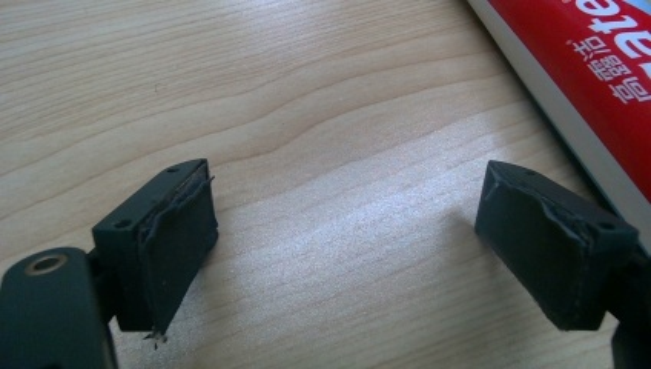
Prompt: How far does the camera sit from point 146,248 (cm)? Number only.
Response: 6.5

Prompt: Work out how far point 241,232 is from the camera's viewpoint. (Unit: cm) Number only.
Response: 10.6

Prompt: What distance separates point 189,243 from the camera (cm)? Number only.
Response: 8.3

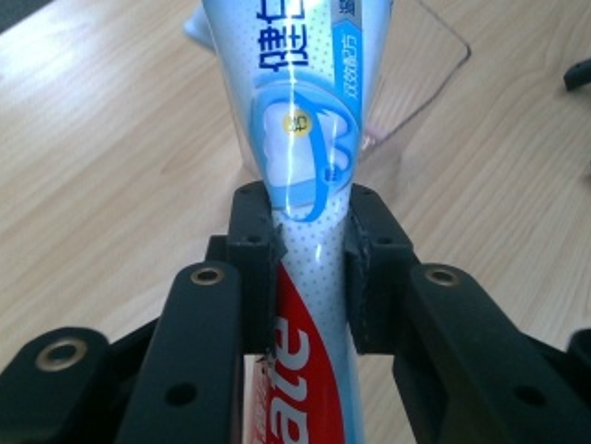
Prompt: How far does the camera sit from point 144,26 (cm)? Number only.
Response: 35.3

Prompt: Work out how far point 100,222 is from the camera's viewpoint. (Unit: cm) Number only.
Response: 28.2

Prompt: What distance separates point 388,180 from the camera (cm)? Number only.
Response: 30.7

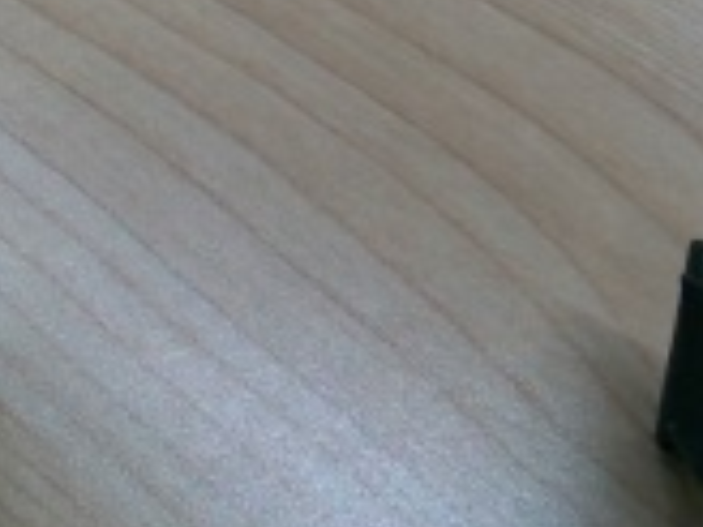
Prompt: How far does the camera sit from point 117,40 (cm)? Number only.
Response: 12.5

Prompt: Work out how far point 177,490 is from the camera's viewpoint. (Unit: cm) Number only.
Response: 9.9

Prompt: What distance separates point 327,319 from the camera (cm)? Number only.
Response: 11.1

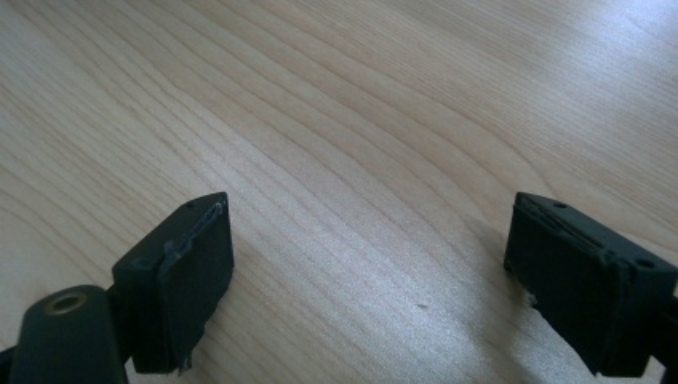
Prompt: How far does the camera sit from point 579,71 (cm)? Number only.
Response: 14.0

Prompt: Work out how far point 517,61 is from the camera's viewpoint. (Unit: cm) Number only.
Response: 14.3

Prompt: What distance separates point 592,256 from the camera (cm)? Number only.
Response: 6.1

